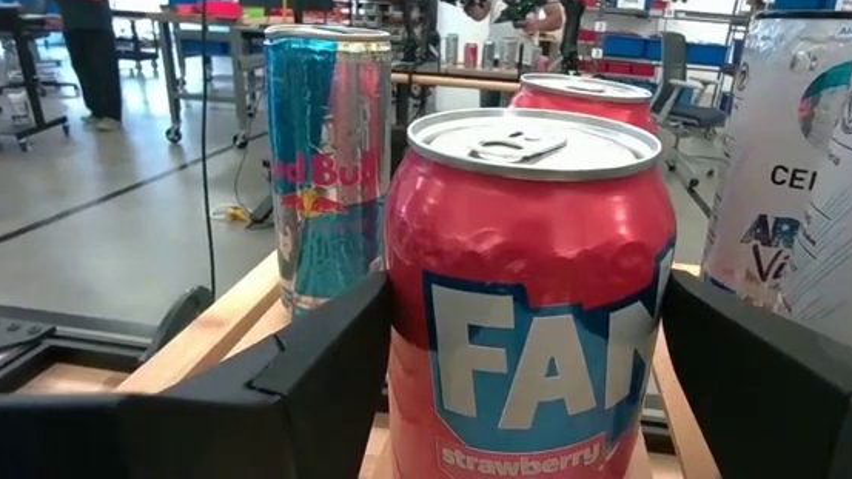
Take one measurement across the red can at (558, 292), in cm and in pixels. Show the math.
Physical size ≈ 5.3 cm
Edges: (393, 292), (664, 292)
Size in the image = 664 − 393 = 271 px
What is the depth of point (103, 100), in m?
3.89
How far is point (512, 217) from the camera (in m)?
0.09
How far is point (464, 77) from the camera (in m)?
2.55
